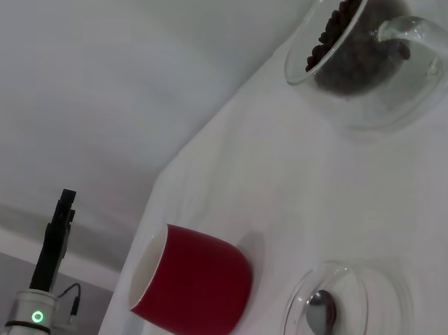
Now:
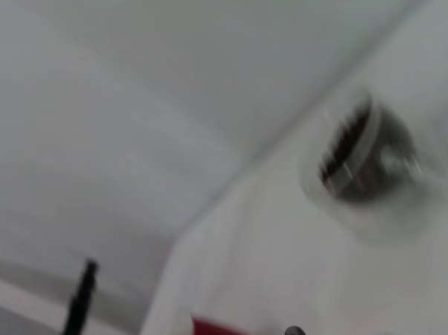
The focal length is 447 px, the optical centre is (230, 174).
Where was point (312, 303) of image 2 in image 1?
[295, 207]
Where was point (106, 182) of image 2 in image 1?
[80, 107]
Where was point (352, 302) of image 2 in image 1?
[337, 199]
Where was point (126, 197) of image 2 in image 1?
[104, 124]
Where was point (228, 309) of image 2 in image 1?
[210, 227]
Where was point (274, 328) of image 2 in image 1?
[256, 237]
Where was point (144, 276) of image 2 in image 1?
[126, 210]
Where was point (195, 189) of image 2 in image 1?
[175, 114]
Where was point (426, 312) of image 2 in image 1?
[417, 195]
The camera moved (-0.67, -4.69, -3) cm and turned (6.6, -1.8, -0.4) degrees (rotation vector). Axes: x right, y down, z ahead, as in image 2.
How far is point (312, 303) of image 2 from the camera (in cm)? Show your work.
In image 1: (295, 207)
Lens distortion: small
With the camera's turn undone = (295, 207) rotated by (-6.6, 1.8, 0.4) degrees = (310, 260)
Disparity in y = 260 - 303 = -43 px
Pixels from centre = 260 - 174 = 86 px
Depth = (focal length * move down - pixels from centre * move ahead) / disparity = (447 * (-4.69) - 86 * (-3)) / (-43) = (-2096.43 - (-258)) / (-43) = -1838.43 / (-43) = 42.8 cm
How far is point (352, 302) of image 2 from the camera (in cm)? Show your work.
In image 1: (337, 199)
Lens distortion: small
With the camera's turn undone = (337, 199) rotated by (-6.6, 1.8, 0.4) degrees = (353, 252)
Disparity in y = 252 - 302 = -50 px
Pixels from centre = 252 - 174 = 78 px
Depth = (focal length * move down - pixels from centre * move ahead) / disparity = (447 * (-4.69) - 78 * (-3)) / (-50) = (-2096.43 - (-234)) / (-50) = -1862.43 / (-50) = 37.2 cm
